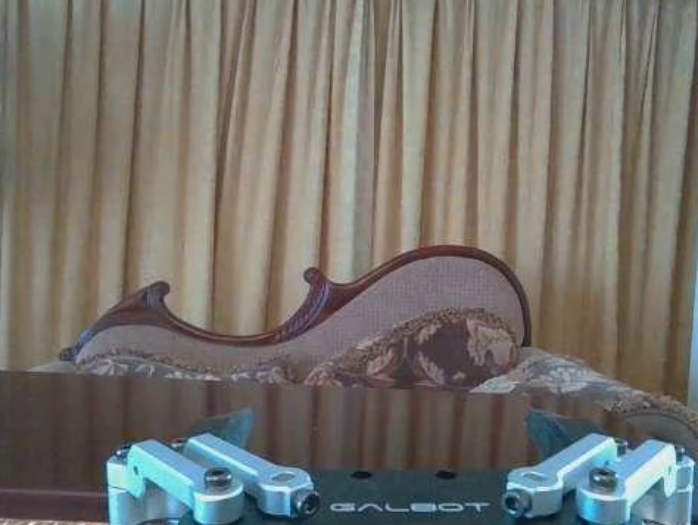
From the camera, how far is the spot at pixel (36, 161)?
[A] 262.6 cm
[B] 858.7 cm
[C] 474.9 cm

[A]

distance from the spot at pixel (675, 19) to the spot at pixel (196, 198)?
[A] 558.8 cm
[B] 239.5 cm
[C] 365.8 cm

[B]

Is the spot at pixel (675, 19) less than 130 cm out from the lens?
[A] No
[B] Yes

[A]

